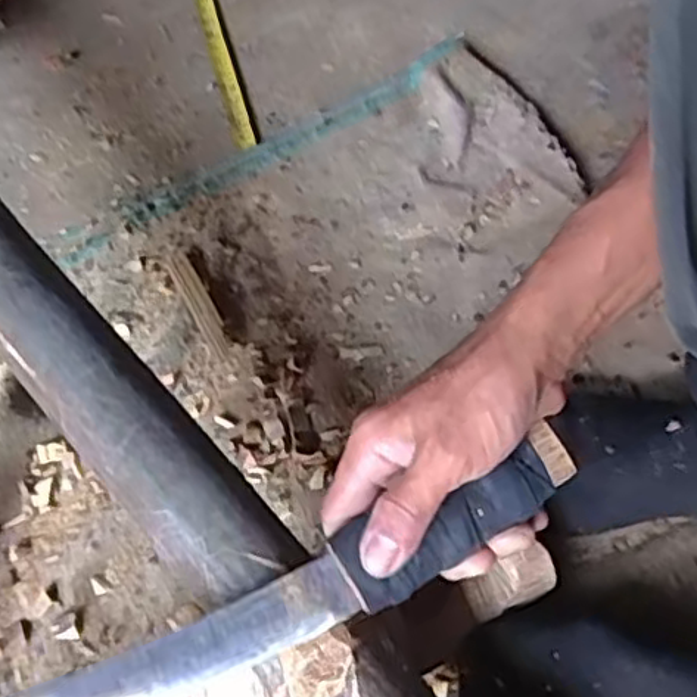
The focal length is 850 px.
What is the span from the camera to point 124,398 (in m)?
0.494

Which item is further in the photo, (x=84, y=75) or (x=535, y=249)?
(x=84, y=75)

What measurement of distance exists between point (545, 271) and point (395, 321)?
0.885 ft

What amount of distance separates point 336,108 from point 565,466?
0.515m

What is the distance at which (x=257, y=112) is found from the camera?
85.2 centimetres

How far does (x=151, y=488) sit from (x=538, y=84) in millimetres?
585

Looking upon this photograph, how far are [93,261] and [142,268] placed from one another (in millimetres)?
45

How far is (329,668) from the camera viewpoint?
42.7 centimetres

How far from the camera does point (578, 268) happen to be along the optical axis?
40.8cm

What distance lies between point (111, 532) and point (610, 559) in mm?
333

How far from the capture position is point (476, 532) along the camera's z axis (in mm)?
419

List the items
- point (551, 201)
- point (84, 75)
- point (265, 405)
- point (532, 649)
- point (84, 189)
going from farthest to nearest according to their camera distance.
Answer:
1. point (84, 75)
2. point (84, 189)
3. point (551, 201)
4. point (265, 405)
5. point (532, 649)

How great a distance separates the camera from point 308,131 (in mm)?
809

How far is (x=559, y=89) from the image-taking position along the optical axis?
83.8cm

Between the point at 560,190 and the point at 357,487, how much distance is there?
398 mm

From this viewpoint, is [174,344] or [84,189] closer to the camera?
[174,344]

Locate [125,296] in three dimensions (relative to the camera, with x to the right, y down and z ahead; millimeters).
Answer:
(-185, -43, 707)

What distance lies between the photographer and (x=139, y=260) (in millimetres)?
730

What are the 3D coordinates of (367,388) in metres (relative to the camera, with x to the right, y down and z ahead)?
(0.015, 0.030, 0.643)

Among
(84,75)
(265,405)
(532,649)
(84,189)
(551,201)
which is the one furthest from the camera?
(84,75)

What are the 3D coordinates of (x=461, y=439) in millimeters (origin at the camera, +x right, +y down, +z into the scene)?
(52, 41, 389)

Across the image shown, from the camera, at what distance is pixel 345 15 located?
3.060ft

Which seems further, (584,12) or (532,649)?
(584,12)
